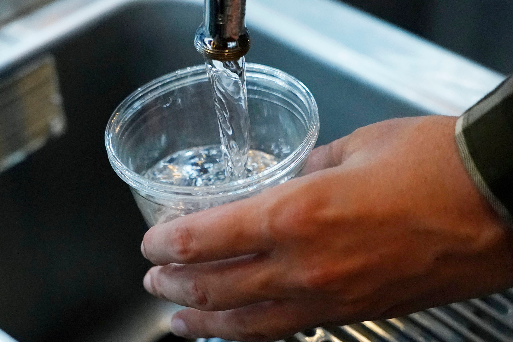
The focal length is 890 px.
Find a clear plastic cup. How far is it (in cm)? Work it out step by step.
Pixel: (197, 126)
Opposite edges: (108, 155), (317, 112)
Size in the image = √((317 − 108)² + (155 − 112)²) = 213 px
True size ≈ 12.2 cm
Distance = focal length × true size / size in the image = 890 × 12.2 / 213 = 51.0 cm
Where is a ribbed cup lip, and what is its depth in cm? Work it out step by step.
Pixel: (211, 189)
Opposite edges: (106, 146), (317, 123)
Size in the image = √((317 − 106)² + (146 − 123)²) = 212 px
True size ≈ 10.8 cm
Distance = focal length × true size / size in the image = 890 × 10.8 / 212 = 45.3 cm
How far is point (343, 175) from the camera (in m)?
0.409
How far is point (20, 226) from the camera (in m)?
0.604
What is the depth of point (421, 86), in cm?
56.2
